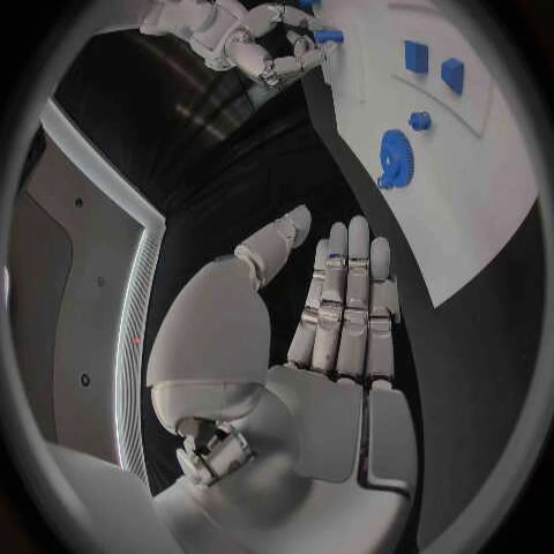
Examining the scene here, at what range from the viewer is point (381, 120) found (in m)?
0.136

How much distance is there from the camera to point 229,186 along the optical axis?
3.598 feet

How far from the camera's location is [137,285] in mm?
1082

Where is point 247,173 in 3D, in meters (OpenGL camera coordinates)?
(-0.233, 0.603, -1.046)

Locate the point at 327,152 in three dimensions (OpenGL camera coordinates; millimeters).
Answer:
(282, 584, -795)

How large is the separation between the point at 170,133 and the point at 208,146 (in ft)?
1.083

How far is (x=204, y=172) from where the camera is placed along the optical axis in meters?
1.230

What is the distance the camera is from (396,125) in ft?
0.377

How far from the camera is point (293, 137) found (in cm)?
96.5

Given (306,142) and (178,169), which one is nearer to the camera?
(306,142)

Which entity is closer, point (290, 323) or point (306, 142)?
point (290, 323)

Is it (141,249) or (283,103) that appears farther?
(141,249)

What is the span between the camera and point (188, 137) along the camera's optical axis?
3.042 ft

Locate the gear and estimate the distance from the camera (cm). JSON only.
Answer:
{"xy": [396, 156], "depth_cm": 13.0}

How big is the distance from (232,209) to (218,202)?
0.198 meters

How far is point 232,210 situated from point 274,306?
2.044 feet

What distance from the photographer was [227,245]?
89.9cm

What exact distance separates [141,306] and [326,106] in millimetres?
1652
